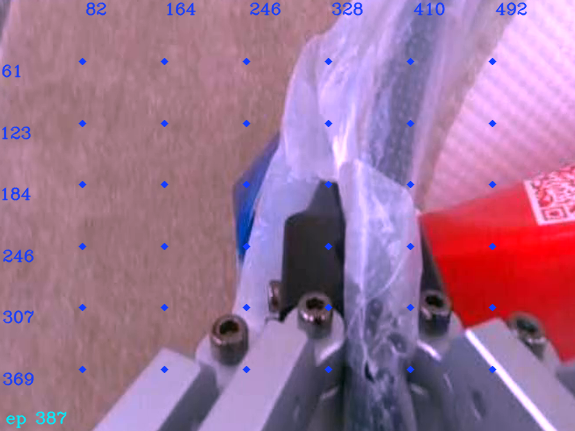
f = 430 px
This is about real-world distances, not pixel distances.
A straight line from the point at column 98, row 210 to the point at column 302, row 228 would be fifteen inches long.
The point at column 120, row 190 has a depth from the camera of eighteen inches.
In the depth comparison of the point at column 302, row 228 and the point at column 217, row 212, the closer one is the point at column 302, row 228.
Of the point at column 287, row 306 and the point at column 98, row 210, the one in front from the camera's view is the point at column 287, row 306.
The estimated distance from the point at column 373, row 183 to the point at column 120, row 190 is sixteen inches.
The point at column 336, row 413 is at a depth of four inches.
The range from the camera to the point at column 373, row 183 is four inches.
